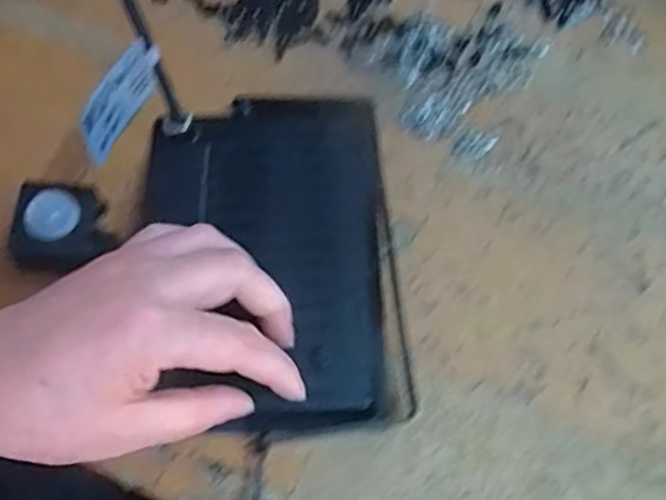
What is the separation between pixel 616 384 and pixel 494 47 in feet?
0.717

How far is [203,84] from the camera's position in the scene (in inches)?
16.73

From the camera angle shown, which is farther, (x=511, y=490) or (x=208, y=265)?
(x=511, y=490)

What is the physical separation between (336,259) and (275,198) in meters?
0.047

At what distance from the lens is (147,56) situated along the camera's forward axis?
12.98 inches

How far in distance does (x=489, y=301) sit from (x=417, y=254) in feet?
0.152

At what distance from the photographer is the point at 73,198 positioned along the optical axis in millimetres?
321

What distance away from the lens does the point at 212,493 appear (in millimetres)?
320

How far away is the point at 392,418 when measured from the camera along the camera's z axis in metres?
0.326

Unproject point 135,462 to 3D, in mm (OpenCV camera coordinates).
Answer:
(-95, 103, 324)

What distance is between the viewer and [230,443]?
1.078ft

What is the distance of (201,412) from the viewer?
279mm

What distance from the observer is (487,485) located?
32.2 centimetres

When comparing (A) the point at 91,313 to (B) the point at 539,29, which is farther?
(B) the point at 539,29

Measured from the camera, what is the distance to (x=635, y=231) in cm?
37.7

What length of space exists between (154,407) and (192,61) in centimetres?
24.5

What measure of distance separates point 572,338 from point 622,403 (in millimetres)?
39

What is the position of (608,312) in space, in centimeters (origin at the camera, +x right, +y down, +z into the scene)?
(14.6, 3.3, 35.6)

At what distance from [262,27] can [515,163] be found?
184 mm

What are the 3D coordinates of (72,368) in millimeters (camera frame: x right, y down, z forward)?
(-95, 43, 246)

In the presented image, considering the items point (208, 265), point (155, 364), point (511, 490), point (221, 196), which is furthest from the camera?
point (221, 196)

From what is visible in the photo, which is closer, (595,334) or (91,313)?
(91,313)

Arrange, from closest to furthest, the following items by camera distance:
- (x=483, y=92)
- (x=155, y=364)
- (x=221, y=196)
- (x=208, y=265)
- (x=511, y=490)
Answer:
(x=155, y=364) → (x=208, y=265) → (x=511, y=490) → (x=221, y=196) → (x=483, y=92)
